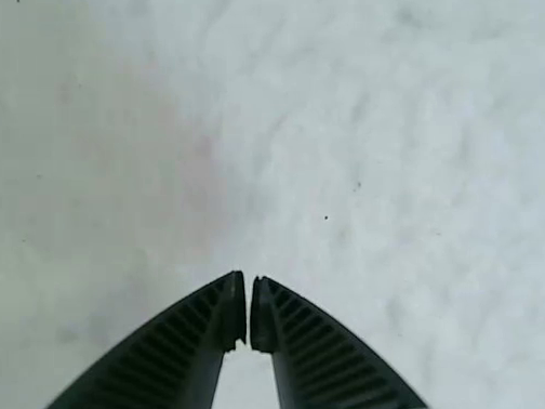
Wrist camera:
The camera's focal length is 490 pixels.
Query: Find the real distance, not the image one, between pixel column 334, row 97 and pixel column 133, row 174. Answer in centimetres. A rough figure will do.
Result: around 7 cm
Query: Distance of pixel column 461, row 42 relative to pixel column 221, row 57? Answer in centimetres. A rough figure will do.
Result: around 8 cm
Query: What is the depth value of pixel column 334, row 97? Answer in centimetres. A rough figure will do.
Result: around 16 cm
